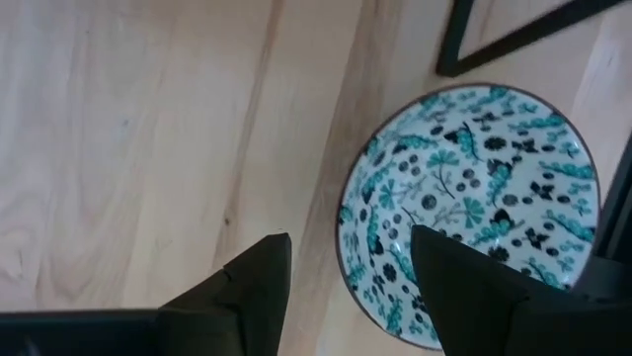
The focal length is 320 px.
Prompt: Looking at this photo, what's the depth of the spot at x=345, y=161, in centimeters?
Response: approx. 19.1 cm

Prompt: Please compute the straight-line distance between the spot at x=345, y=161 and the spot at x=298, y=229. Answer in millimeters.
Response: approx. 50 mm

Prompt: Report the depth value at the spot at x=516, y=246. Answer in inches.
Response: approx. 6.9 in

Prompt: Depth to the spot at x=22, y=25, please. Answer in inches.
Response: approx. 6.4 in

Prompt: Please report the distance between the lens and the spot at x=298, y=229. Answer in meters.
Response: approx. 0.194 m

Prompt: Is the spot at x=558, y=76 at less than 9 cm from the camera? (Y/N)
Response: N

